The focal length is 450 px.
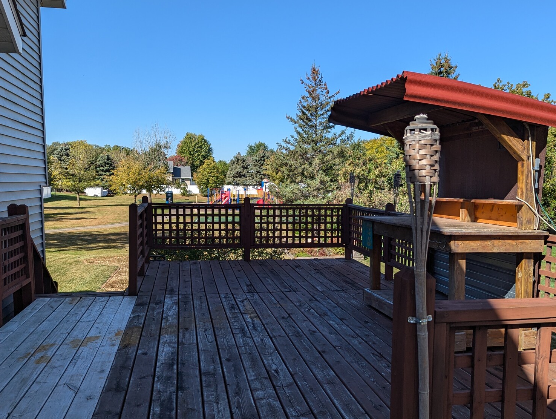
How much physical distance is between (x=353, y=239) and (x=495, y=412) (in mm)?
5276

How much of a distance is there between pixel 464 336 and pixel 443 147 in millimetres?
2494

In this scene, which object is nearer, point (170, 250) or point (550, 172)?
point (170, 250)

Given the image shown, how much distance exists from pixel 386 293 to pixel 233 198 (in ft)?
74.3

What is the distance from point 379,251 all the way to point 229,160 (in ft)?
173

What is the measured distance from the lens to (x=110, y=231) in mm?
17751

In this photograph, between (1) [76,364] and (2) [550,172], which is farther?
(2) [550,172]

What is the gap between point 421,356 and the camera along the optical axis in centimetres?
120

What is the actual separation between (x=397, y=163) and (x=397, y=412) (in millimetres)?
23311

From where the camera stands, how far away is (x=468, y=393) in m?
1.28

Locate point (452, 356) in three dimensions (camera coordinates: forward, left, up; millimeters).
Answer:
(1244, -494, -416)

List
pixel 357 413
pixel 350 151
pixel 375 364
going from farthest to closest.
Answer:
pixel 350 151
pixel 375 364
pixel 357 413

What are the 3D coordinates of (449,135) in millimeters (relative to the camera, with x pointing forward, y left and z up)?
(4835, -1839, 785)

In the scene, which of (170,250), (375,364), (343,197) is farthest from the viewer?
(343,197)

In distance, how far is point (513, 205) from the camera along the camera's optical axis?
3731 millimetres

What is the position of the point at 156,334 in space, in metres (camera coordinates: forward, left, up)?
(3.68, 0.99, -1.02)

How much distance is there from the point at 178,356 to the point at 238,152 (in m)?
49.6

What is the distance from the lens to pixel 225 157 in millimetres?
63323

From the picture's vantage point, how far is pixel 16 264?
14.3ft

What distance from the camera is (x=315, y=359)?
3.08m

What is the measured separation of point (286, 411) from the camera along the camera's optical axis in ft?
7.65

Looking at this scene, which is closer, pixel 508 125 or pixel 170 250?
pixel 508 125

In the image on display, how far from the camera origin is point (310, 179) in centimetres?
2819
